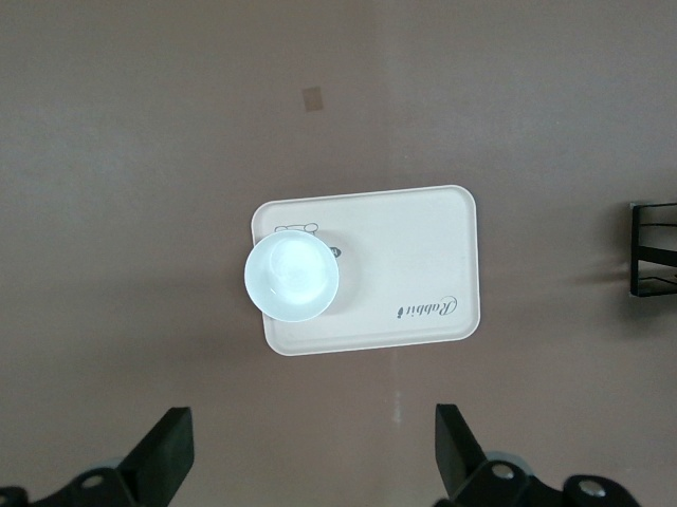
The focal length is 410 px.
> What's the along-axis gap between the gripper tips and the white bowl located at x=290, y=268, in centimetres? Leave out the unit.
39.6
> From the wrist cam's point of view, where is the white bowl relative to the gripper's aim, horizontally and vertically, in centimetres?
left by 6.0; up by 1.3
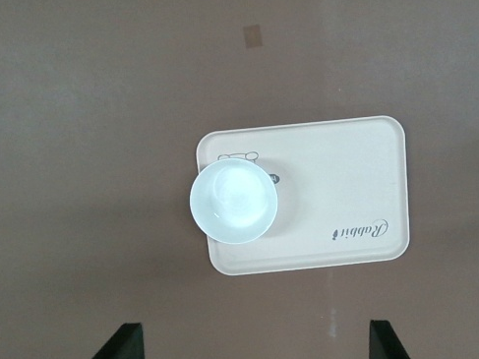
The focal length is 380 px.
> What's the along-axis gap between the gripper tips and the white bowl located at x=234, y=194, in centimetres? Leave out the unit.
39.6
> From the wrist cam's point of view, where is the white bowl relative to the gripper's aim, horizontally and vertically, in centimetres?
left by 6.0; up by 1.3
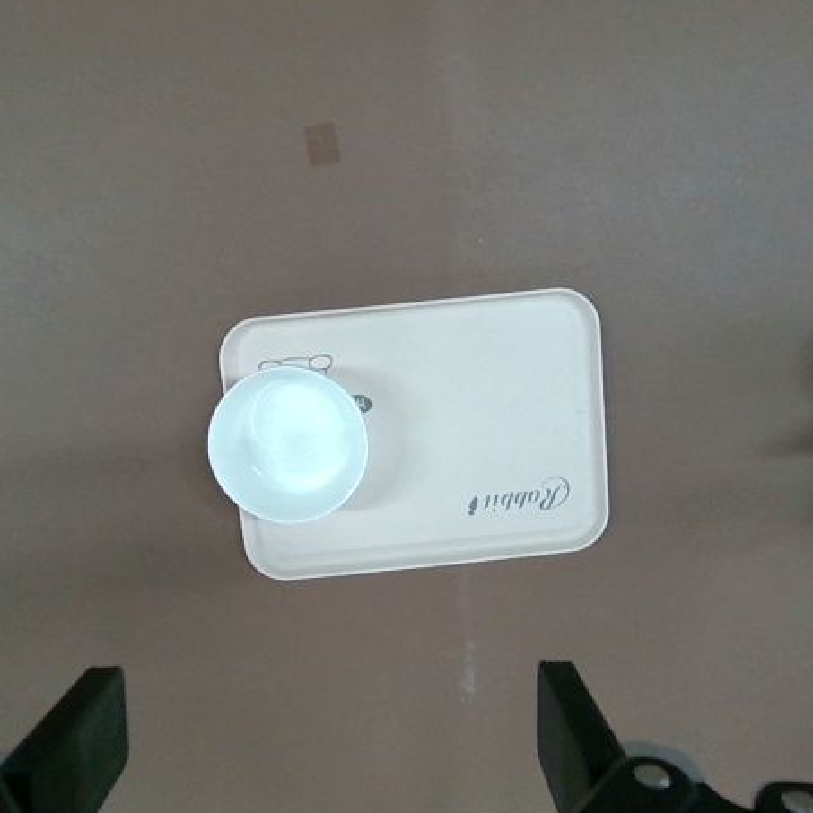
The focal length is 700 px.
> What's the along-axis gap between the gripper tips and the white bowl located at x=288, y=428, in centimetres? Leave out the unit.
39.5
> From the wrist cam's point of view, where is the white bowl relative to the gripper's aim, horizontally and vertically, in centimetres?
left by 6.3; up by 1.6
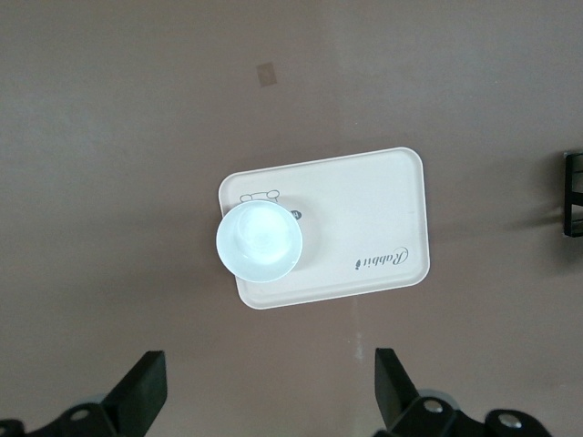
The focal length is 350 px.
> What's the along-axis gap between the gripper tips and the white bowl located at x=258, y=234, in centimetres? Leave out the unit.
36.8
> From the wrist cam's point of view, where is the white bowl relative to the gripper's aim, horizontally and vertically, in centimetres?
left by 4.4; up by 1.2
